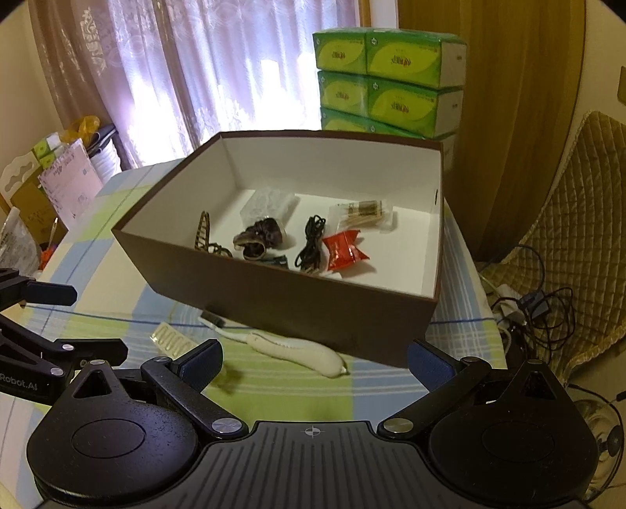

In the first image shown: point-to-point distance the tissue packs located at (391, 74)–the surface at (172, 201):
379 mm.
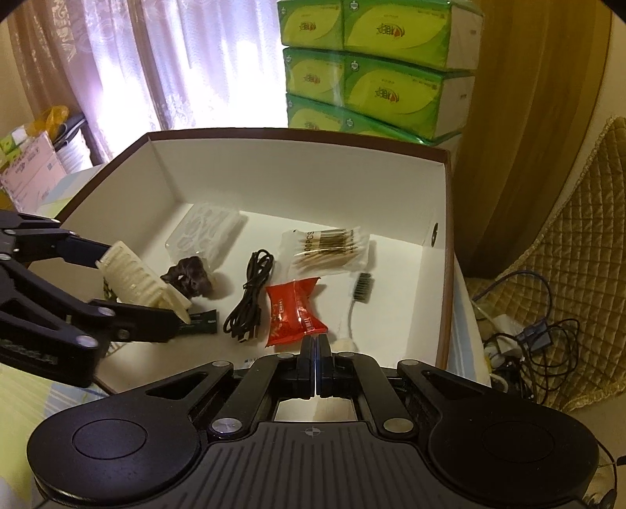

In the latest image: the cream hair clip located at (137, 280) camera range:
155 mm.
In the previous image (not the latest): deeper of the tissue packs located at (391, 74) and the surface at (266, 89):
The surface at (266, 89).
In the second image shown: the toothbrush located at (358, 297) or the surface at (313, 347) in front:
The surface at (313, 347).
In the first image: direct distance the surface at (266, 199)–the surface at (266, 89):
1145 mm.
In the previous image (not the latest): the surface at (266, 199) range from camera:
431 mm.
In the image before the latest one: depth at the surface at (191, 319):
334 mm.
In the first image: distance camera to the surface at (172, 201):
368 mm.
